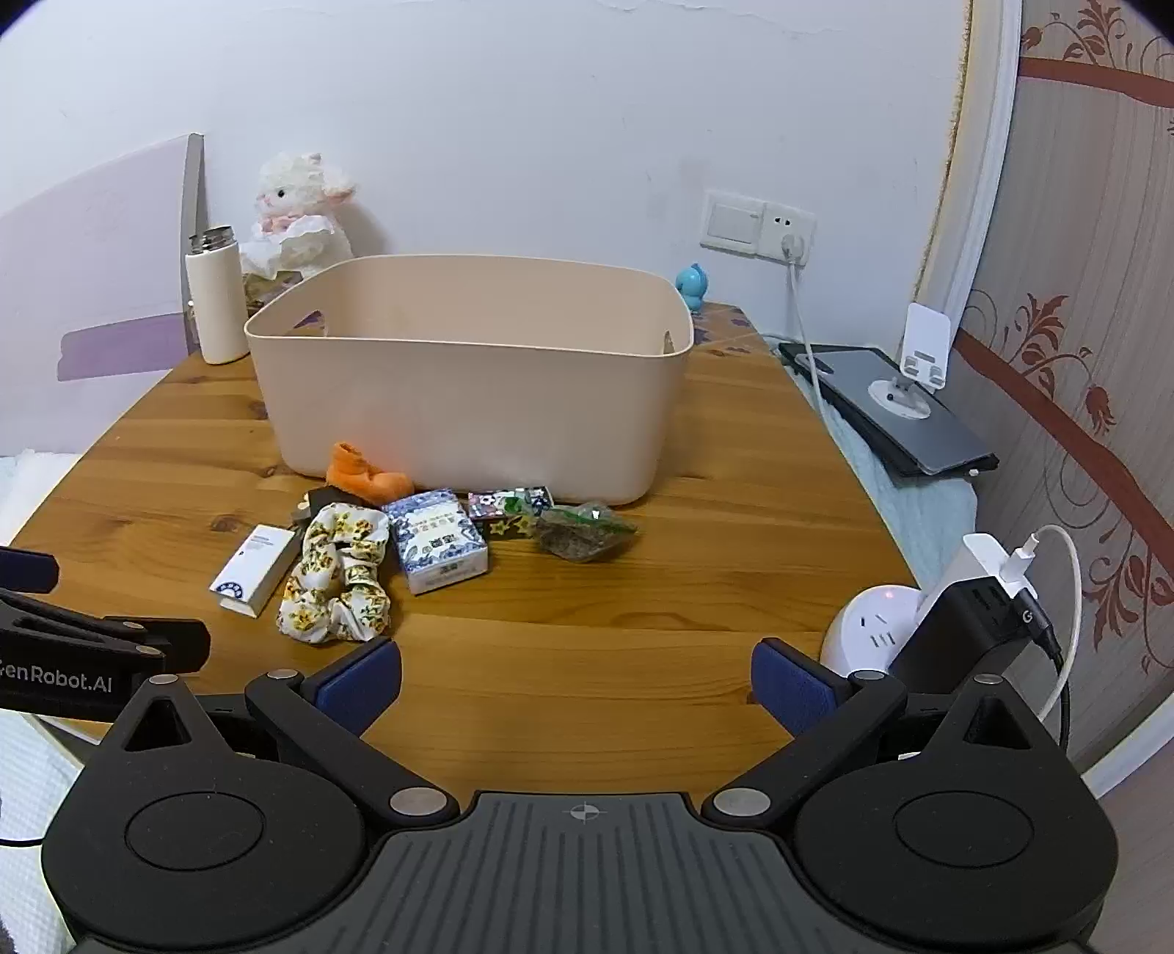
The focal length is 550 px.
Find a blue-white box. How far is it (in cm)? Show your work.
Location: (439, 549)
Edges: (397, 551), (475, 526)
Span in pixels = sqrt((475 - 397)^2 + (551 - 526)^2) = 82 px
Actual span: about 4.7 cm
Depth = focal length * actual span / span in pixels = 550 * 4.7 / 82 = 31.5 cm
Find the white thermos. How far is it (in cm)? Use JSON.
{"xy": [215, 298], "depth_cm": 46.1}
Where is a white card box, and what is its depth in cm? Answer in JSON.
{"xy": [254, 560], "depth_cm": 28.2}
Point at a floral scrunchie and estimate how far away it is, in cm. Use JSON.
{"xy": [338, 573], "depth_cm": 26.6}
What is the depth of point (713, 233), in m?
0.71
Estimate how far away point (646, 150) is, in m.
0.64
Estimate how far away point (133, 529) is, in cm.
30.5
